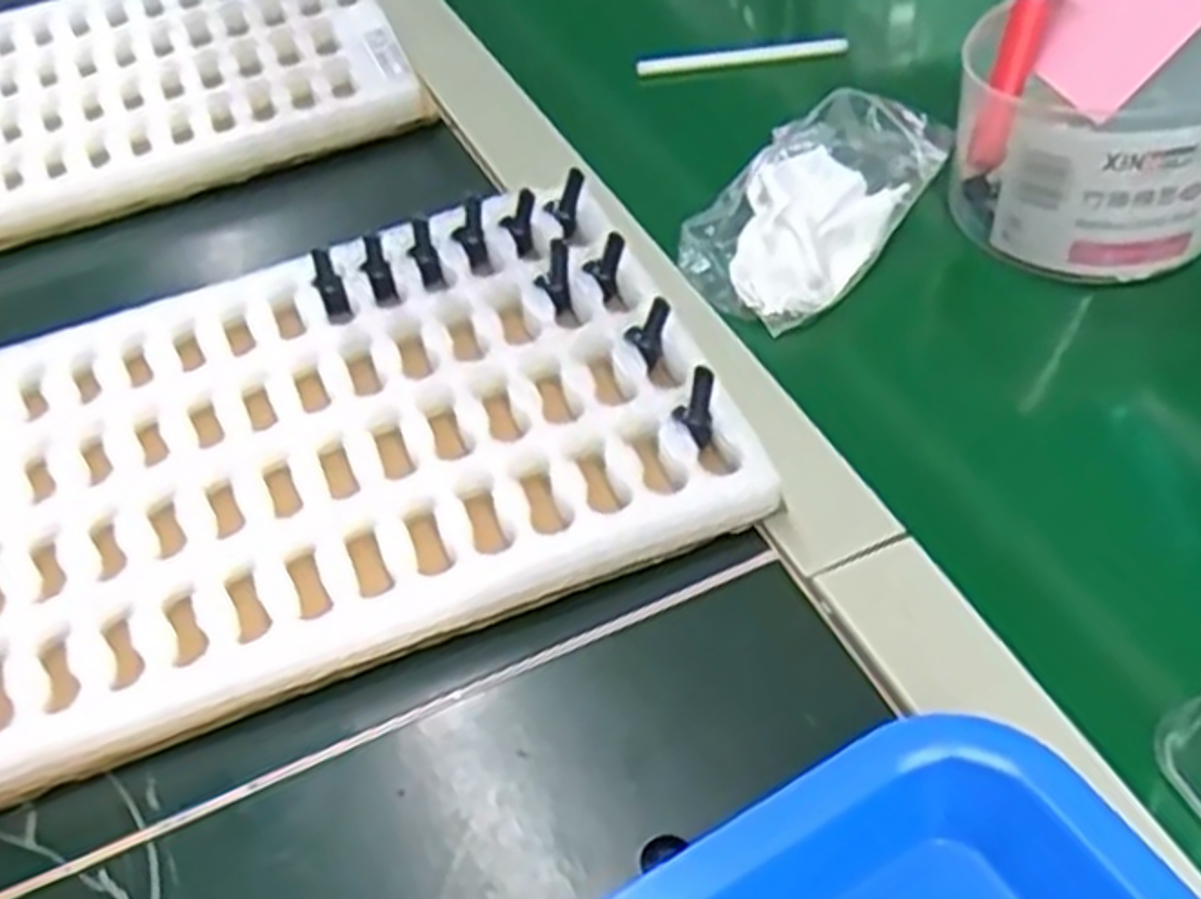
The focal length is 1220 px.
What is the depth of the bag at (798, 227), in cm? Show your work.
Edges: (911, 108), (714, 308)
Actual span ~ 11.9 cm
Span in pixels = sqrt((911 - 714)**2 + (308 - 108)**2) = 281 px
Depth = focal length * actual span / span in pixels = 1220 * 11.9 / 281 = 51.7 cm
